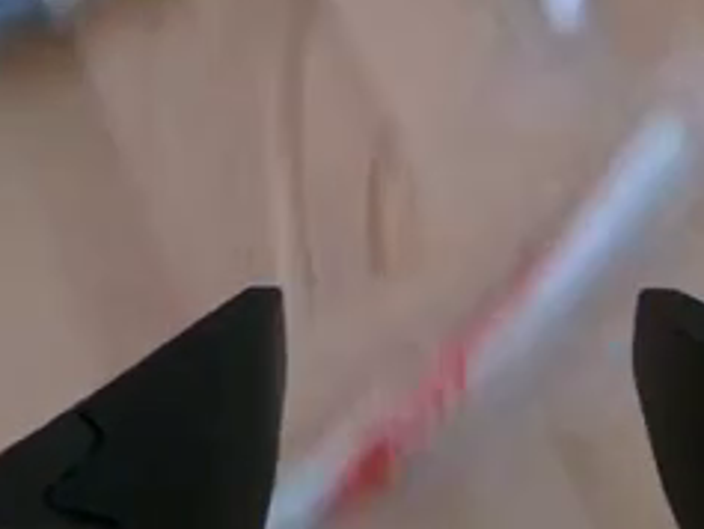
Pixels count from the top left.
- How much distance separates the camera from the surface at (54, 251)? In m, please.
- Roughly 0.159 m.
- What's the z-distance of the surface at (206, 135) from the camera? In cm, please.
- The surface at (206, 135) sits about 16.6 cm away.
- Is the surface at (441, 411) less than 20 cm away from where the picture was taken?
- Yes
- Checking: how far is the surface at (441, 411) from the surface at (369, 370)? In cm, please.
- About 1.3 cm.
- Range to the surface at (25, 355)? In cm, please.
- Looks like 15.3 cm.
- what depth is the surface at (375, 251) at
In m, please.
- Roughly 0.163 m.
